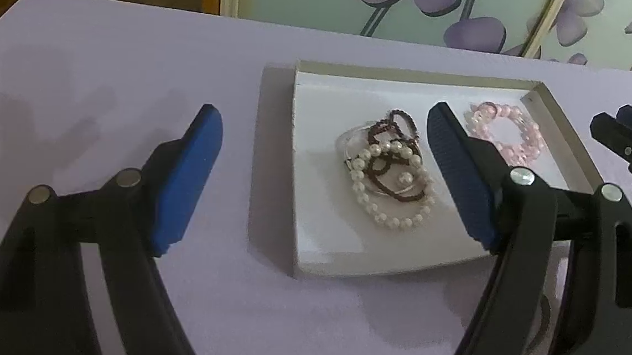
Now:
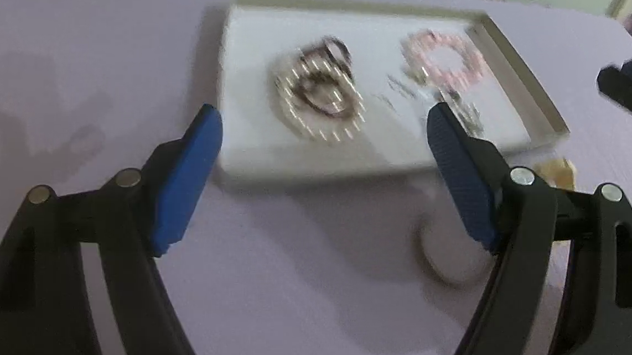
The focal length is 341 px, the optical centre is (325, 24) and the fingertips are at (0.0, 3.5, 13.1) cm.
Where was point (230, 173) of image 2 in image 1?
[306, 268]
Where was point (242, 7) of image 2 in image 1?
[308, 75]
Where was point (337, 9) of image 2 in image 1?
[402, 79]
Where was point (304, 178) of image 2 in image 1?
[385, 274]
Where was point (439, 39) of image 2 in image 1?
[499, 110]
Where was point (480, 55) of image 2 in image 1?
[536, 127]
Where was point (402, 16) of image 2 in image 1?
[464, 85]
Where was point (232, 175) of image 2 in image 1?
[308, 271]
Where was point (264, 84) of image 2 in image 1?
[334, 164]
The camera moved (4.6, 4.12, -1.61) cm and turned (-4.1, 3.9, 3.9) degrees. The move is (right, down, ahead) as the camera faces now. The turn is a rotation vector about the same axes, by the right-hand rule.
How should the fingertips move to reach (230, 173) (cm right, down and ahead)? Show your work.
Same point in image 1: (306, 268)
Lens distortion: too large to triangulate
Estimated depth ≈ 17.8 cm
Right of the camera ≈ -5.5 cm
Down from the camera ≈ 8.6 cm
Offset = (right, down, depth) − fingertips = (-5.5, 8.6, 17.8) − (0.0, 3.5, 13.1) = (-5.5, 5.1, 4.7) cm
Between the fingers? no
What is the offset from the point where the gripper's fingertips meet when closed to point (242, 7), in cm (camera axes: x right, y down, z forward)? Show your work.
Same point in image 1: (308, 75)
Lens distortion: small
With the camera's turn undone = (308, 75) rotated by (4.1, -3.9, -3.9) degrees = (288, 52)
Disparity in x = 288 − 242 = 46 px
Pixels from centre = 288 − 325 = -37 px
Depth = (focal length × move right − pixels from centre × move ahead) ÷ disparity = (341 × 4.6 − (-37) × (-1.61)) ÷ 46 = (1568.6 − 59.57) ÷ 46 = 1509.03 ÷ 46 = 32.8 cm
Right of the camera ≈ -8.2 cm
Down from the camera ≈ -1.7 cm
Offset = (right, down, depth) − fingertips = (-8.2, -1.7, 32.8) − (0.0, 3.5, 13.1) = (-8.2, -5.2, 19.7) cm
Between the fingers? no
